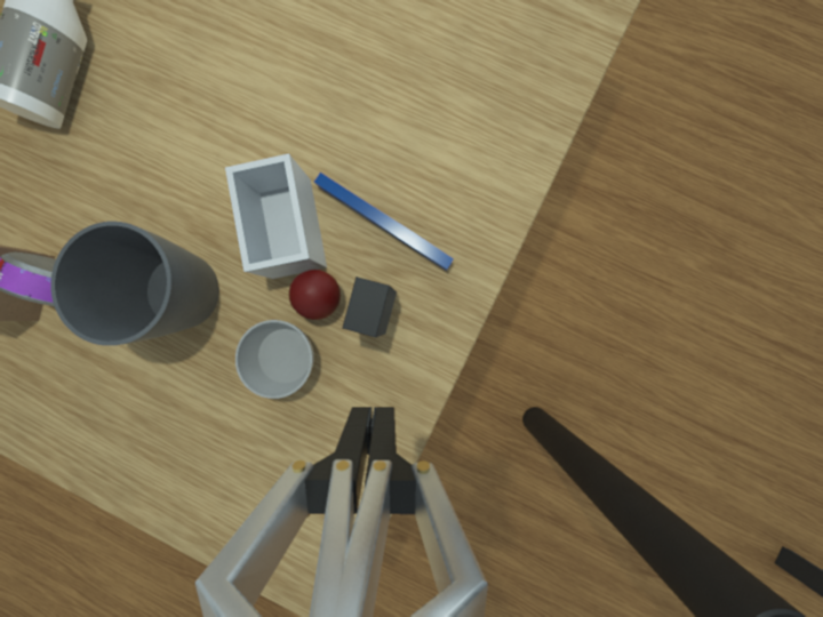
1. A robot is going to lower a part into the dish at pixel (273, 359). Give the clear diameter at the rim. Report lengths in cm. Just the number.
8
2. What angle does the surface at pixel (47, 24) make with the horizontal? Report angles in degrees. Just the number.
53
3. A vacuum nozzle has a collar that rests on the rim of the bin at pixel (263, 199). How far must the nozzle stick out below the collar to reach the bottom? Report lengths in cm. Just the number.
6
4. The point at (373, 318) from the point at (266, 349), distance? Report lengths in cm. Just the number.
16
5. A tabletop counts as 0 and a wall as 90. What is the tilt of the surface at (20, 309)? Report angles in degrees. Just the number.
90
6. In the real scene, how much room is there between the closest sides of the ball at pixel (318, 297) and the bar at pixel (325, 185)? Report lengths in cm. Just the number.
8
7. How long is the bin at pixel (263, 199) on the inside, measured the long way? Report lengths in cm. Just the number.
10
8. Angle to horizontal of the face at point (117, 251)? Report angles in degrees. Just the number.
83
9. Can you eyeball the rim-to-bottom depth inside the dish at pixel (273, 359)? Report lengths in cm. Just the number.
3
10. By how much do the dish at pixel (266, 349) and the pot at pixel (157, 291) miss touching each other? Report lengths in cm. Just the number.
6
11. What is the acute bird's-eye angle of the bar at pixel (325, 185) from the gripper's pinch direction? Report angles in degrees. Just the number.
33
